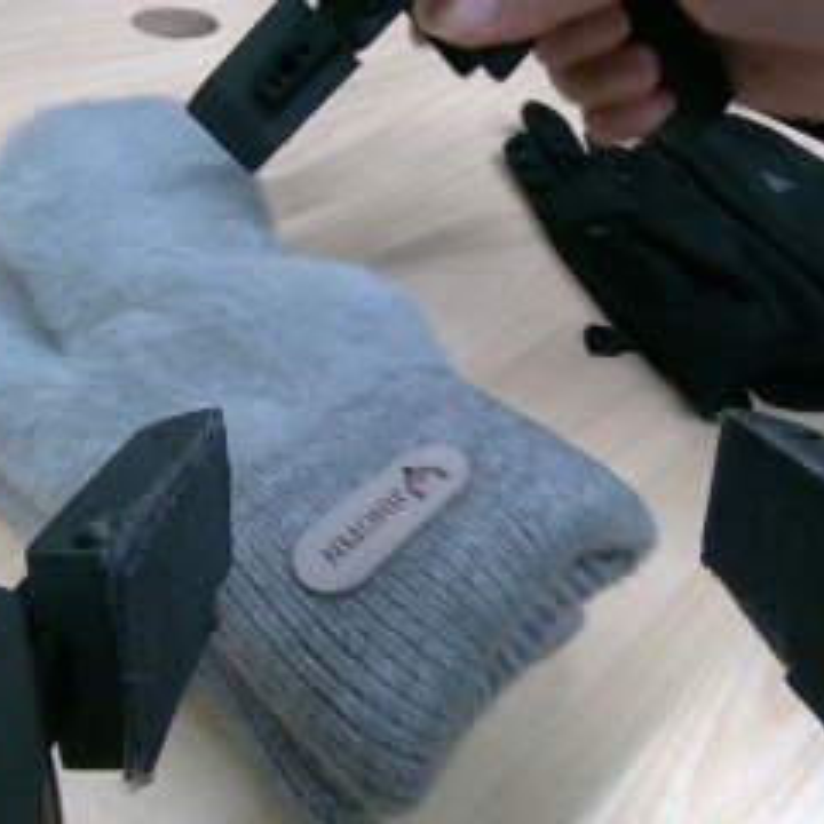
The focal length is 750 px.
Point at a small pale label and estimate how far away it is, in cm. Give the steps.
Location: (365, 527)
Endpoints: (307, 581), (452, 450)
Size in pixels = √((452 - 307)² + (581 - 450)²) = 195 px
Physical size ≈ 3.6 cm
Distance = focal length · physical size / size in pixels = 750 · 3.6 / 195 = 13.8 cm
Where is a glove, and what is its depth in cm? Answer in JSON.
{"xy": [695, 290], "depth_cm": 29.8}
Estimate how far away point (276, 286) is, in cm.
17.9
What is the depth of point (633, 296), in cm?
29.4
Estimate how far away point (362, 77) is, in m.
0.416
